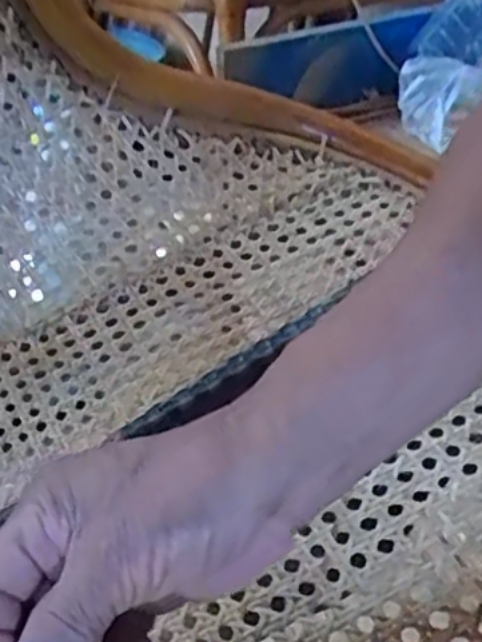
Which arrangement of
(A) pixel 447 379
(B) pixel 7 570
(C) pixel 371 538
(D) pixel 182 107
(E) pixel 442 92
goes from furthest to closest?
(E) pixel 442 92 → (D) pixel 182 107 → (C) pixel 371 538 → (A) pixel 447 379 → (B) pixel 7 570

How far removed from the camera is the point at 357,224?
0.492m

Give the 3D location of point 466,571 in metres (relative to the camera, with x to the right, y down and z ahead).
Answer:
(0.093, 0.104, 0.313)

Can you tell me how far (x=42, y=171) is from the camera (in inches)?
19.00

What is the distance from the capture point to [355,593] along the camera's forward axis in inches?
12.51

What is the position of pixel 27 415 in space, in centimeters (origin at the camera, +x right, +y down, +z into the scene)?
(-12.4, 5.5, 43.4)

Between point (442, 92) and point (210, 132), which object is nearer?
point (210, 132)

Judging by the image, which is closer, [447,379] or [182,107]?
[447,379]

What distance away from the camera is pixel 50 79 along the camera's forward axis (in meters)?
0.475

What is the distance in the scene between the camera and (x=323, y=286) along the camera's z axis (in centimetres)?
46.2

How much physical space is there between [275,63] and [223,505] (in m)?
0.693

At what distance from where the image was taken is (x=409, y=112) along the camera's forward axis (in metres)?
0.851

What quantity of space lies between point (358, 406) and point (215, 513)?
0.063 m

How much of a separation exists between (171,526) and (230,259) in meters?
0.268

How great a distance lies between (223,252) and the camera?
1.611ft

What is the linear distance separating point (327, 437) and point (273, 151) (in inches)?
12.18

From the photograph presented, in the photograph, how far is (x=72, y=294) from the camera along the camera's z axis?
48.0 cm

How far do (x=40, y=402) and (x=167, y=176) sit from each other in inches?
6.86

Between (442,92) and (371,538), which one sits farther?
(442,92)

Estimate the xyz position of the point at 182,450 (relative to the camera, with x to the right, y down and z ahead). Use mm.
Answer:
(-20, 43, 250)

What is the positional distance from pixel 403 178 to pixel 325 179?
0.050m

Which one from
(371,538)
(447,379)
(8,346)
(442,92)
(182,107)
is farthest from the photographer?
(442,92)

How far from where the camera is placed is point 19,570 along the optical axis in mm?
252
